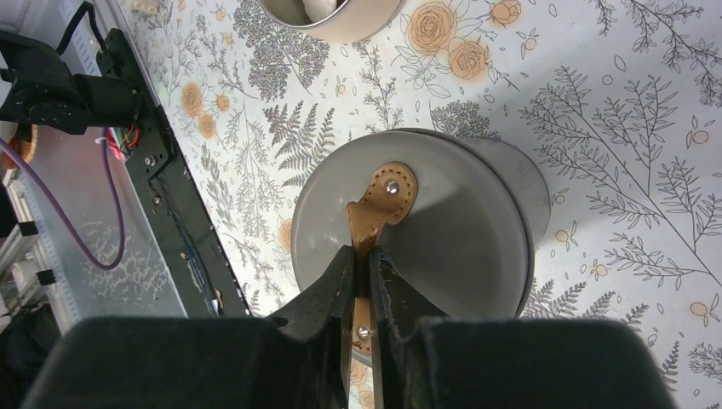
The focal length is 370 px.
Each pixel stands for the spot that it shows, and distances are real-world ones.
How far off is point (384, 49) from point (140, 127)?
364 mm

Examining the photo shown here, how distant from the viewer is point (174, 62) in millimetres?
449

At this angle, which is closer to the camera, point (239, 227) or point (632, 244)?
point (632, 244)

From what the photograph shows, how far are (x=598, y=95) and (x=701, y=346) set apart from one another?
0.567 ft

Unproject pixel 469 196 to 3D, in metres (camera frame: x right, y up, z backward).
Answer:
(0.038, 0.004, -0.134)

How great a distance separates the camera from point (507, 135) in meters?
0.271

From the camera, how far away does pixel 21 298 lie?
2.592ft

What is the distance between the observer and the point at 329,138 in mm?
350

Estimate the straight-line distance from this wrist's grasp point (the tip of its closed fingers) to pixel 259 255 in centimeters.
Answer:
30.2

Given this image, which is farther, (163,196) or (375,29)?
(163,196)

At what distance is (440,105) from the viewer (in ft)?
0.959

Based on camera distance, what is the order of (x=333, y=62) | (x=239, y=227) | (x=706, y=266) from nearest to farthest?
(x=706, y=266)
(x=333, y=62)
(x=239, y=227)

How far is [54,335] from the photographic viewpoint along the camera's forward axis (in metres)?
0.818

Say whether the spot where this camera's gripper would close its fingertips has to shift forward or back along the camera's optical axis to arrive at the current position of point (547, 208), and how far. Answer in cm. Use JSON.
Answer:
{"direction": "forward", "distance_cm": 11.5}

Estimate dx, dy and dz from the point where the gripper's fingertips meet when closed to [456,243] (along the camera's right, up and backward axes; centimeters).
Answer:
(3.5, 0.6, 1.3)

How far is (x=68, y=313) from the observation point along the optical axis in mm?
720

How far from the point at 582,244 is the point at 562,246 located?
13 millimetres

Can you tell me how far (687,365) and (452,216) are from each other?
8.97 inches

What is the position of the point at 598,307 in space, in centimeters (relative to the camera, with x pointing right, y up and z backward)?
(16.5, -7.0, -25.8)

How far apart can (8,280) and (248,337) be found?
3.832 ft

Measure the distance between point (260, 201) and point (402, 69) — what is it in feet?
0.686

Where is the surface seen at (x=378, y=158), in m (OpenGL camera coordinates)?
(0.006, 0.020, -0.149)

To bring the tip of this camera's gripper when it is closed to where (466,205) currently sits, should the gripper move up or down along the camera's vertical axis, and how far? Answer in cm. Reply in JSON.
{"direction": "up", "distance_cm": 1.9}

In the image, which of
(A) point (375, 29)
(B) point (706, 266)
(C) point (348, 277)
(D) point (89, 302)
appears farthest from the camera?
(D) point (89, 302)

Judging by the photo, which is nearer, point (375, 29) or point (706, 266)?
point (706, 266)

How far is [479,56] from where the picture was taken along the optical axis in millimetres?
272

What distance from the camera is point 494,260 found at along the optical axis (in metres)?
0.133
